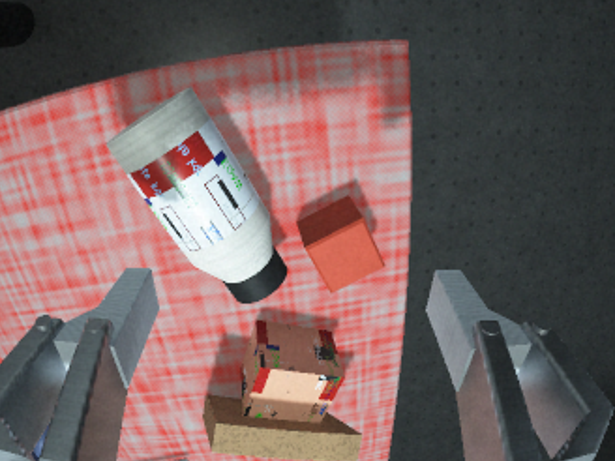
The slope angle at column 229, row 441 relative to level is 38 deg.
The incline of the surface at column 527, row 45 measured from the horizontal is 0 deg.
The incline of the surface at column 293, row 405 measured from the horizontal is 0 deg.
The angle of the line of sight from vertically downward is 28 deg.
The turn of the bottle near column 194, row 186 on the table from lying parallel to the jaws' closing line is 62 deg.
